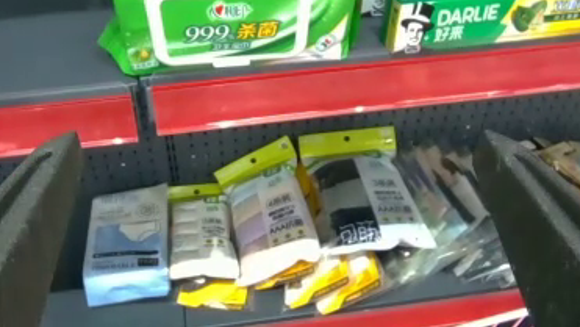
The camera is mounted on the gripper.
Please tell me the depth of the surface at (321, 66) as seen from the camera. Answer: Roughly 42.2 cm.
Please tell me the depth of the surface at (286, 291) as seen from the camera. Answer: Roughly 73.2 cm.
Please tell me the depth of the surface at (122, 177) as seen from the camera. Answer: Roughly 82.7 cm.
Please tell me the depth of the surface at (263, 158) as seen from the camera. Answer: Roughly 82.7 cm.
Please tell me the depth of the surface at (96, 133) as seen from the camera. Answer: Roughly 40.0 cm.
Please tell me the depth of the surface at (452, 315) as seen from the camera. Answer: Roughly 77.8 cm.
